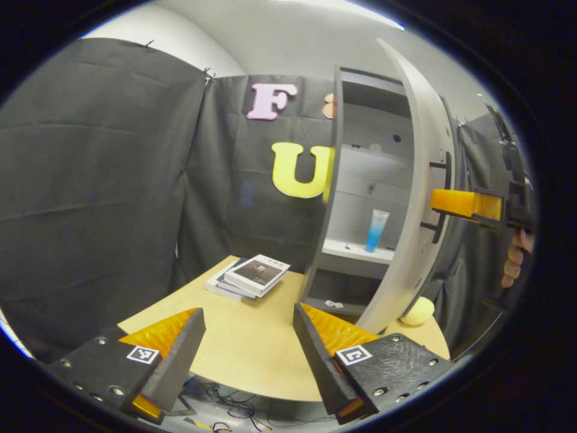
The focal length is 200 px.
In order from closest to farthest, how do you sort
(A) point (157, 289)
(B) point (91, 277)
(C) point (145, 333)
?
(C) point (145, 333), (B) point (91, 277), (A) point (157, 289)

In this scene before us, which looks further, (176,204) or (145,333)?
(176,204)

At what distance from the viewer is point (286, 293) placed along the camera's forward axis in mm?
794

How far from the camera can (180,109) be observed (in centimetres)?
85.0

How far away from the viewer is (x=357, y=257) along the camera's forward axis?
20.12 inches

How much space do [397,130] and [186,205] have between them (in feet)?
4.09

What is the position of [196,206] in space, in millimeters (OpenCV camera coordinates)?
(-540, -69, 1035)

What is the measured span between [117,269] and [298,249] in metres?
0.98

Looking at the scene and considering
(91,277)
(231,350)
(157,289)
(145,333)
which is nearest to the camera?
(145,333)

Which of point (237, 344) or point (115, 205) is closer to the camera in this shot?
point (237, 344)

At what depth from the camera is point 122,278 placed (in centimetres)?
65.6

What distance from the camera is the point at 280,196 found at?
3.358 ft

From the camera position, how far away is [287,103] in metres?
1.00

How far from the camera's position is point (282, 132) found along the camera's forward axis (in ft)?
3.31

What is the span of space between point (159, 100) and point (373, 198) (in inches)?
48.70

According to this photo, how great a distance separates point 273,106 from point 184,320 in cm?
124.2

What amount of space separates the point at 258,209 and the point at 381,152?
0.72 metres

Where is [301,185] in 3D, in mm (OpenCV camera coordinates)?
(72, -184, 1004)

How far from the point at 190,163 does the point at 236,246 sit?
2.138 feet

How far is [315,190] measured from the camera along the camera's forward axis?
99.5cm

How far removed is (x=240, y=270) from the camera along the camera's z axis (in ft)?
2.41

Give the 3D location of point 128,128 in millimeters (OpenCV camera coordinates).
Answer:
(-738, -506, 587)
